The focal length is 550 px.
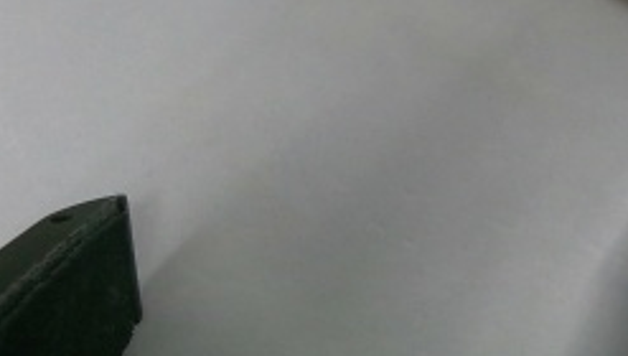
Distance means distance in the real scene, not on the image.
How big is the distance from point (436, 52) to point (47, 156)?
8.4cm

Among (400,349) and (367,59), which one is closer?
(400,349)

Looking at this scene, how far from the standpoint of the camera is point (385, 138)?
11.1 centimetres

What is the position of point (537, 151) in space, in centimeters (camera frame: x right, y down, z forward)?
(4.5, -0.5, 10.8)

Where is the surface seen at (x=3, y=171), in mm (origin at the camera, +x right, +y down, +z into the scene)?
(-61, -1, 113)

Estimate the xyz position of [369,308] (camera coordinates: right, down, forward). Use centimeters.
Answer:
(1.0, 2.3, 9.7)

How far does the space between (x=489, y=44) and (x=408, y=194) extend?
4.1cm

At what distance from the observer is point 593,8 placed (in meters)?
0.12

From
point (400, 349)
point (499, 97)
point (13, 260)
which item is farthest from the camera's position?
point (499, 97)

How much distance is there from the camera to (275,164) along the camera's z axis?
11.0cm

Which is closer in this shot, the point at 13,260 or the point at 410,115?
the point at 13,260

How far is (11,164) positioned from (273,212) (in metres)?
0.05

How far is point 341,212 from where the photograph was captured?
0.10 meters

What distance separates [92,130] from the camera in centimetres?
11.6

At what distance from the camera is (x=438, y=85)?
116 millimetres

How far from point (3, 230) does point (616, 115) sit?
123mm

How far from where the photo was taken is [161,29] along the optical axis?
12.6 centimetres

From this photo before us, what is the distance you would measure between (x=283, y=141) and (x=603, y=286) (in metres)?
0.07

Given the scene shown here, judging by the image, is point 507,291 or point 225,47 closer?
point 507,291

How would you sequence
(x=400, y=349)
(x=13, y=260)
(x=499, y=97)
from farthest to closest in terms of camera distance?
(x=499, y=97) > (x=400, y=349) > (x=13, y=260)

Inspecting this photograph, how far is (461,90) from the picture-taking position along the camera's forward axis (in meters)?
0.12

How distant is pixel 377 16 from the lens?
12.5cm
